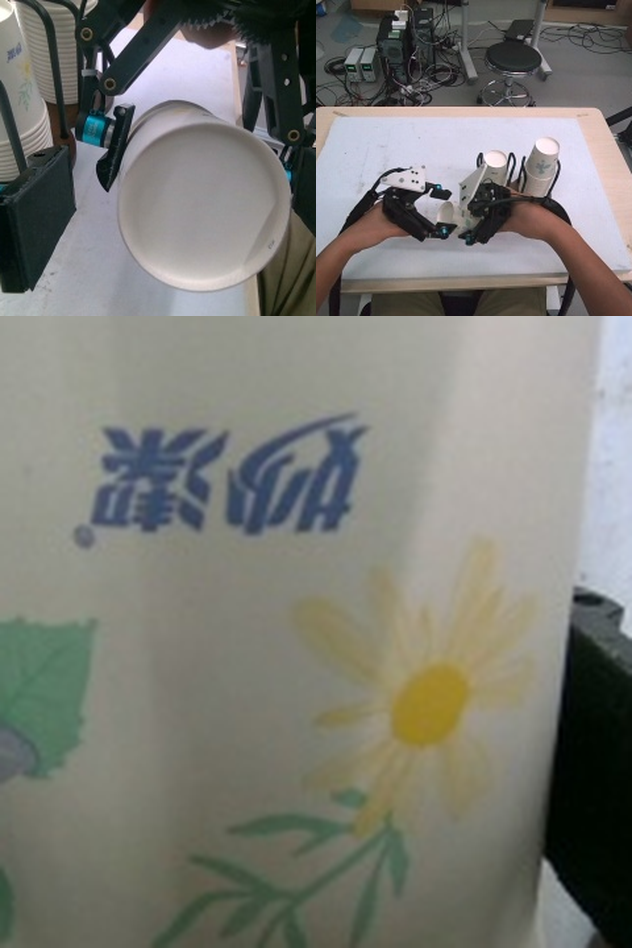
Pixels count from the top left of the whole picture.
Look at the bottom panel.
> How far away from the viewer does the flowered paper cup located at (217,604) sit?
It's about 63 millimetres away.
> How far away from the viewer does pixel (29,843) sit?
It's about 71 millimetres away.
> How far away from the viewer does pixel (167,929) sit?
It's about 71 millimetres away.
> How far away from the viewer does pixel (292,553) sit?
It's about 63 millimetres away.
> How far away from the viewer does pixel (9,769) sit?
It's about 69 millimetres away.
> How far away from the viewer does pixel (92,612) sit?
It's about 63 millimetres away.
